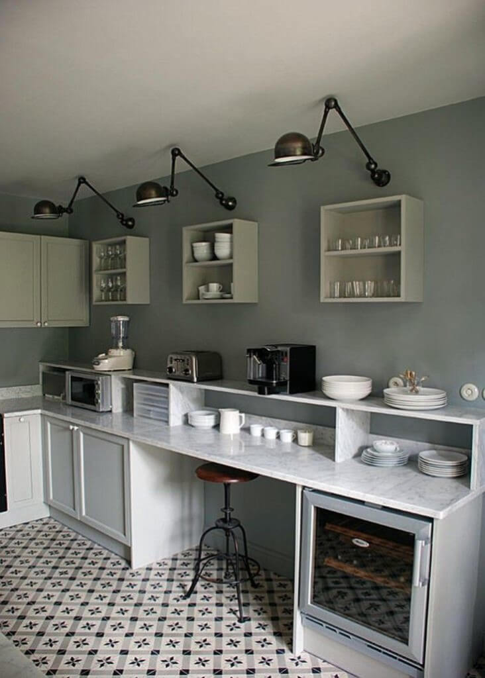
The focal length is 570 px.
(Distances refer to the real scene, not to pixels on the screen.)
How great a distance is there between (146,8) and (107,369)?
2.71 m

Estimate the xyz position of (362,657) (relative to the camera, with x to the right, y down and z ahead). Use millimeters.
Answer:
(500, 1328, 2393)

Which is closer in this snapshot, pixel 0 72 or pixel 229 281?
pixel 0 72

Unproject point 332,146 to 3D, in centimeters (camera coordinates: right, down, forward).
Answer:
(47, -102, 304)

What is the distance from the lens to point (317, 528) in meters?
2.46

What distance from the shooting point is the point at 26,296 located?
14.6 feet

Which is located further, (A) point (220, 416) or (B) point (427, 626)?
(A) point (220, 416)

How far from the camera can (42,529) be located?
403 cm

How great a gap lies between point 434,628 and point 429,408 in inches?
33.4

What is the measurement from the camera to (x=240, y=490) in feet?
11.8

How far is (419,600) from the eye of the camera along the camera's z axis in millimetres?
2131

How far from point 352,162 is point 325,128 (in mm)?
226

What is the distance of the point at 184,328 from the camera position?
3965mm

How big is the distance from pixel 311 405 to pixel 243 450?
464 millimetres

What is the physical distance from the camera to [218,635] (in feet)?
8.95

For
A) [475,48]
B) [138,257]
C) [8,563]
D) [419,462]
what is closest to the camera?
[475,48]

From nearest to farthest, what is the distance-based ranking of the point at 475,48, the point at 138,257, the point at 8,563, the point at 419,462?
the point at 475,48, the point at 419,462, the point at 8,563, the point at 138,257

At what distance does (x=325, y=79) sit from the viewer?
92.0 inches

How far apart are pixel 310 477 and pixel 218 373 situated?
1258mm

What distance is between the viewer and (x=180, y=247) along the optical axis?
13.0ft

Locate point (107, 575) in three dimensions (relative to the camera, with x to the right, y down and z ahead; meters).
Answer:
(-0.79, 1.37, 3.34)

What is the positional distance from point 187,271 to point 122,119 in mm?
1030

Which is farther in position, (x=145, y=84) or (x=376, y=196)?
(x=376, y=196)
